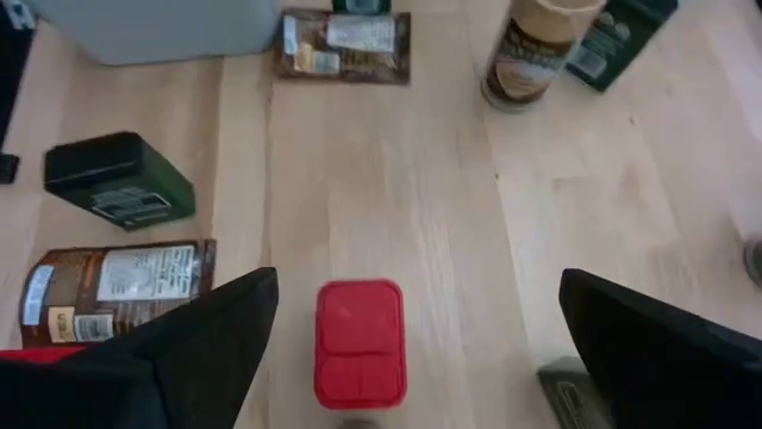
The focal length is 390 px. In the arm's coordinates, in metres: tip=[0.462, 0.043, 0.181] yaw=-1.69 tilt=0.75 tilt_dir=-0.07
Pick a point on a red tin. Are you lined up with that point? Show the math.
Red tin: at (358, 343)
Going straight down, the gripper lands at: (409, 337)
Offset right in the picture ≈ -0.028 m
Offset up in the picture ≈ -0.009 m
Picture right, in the arm's axes = (cos(yaw), sin(yaw)) = (cos(-1.69), sin(-1.69)) = (-0.119, -0.993)
Picture up, in the arm's axes = (-sin(yaw), cos(yaw)) = (0.993, -0.119)
Move = offset right × picture right + offset up × picture up = -0.028 × (-0.119, -0.993) + (-0.009) × (0.993, -0.119) = (-0.006, 0.029) m
Target = tip + move = (0.462, 0.043) + (-0.006, 0.029) = (0.456, 0.072) m
Distance to move = √((-0.006)² + 0.029²) = 0.030 m
Lined up (within 0.02 m)? 0.030 ≥ 0.02, so no
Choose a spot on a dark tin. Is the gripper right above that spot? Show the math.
Dark tin: at (120, 179)
Going straight down, the gripper lands at: (409, 337)
Offset right in the picture ≈ -0.182 m
Offset up in the picture ≈ 0.089 m
Picture right, in the arm's axes = (cos(yaw), sin(yaw)) = (cos(-1.69), sin(-1.69)) = (-0.119, -0.993)
Picture up, in the arm's axes = (-sin(yaw), cos(yaw)) = (0.993, -0.119)
Move = offset right × picture right + offset up × picture up = -0.182 × (-0.119, -0.993) + 0.089 × (0.993, -0.119) = (0.110, 0.170) m
Target = tip + move = (0.462, 0.043) + (0.110, 0.170) = (0.572, 0.213) m
Distance to move = √(0.110² + 0.170²) = 0.202 m
Lined up (within 0.02 m)? 0.202 ≥ 0.02, so no
